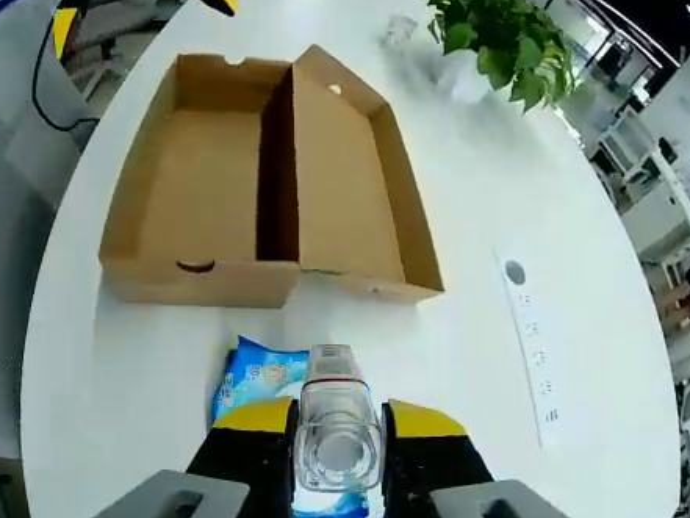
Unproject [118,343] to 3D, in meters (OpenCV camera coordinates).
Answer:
(-0.204, 0.079, 0.242)

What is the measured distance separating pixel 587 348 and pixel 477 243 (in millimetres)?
271

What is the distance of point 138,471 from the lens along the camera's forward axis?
0.196m

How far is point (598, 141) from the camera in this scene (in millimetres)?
2326

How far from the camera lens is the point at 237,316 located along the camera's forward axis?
293 millimetres

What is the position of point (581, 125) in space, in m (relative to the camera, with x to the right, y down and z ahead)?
(3.047, -1.668, 3.201)

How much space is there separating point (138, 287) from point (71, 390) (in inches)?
4.96

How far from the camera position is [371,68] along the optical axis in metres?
0.596

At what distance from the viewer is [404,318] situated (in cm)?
34.9

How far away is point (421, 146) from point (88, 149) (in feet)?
1.632

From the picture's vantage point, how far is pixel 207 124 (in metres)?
0.388

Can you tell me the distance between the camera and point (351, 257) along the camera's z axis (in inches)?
11.48

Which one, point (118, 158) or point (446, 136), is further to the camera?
point (446, 136)

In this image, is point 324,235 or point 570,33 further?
point 570,33

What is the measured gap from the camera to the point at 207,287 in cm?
24.5

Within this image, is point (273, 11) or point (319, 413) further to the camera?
point (273, 11)

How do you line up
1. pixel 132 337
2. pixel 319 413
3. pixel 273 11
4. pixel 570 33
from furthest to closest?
pixel 570 33 → pixel 273 11 → pixel 132 337 → pixel 319 413

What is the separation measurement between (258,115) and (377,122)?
17.2 centimetres

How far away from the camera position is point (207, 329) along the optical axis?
10.97 inches

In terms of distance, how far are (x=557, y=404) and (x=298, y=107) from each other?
502mm

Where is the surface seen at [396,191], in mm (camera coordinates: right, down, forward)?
(64, -82, 398)

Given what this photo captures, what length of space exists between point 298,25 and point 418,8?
2.440ft

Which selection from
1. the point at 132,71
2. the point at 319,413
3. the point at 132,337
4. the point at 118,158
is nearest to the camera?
the point at 319,413
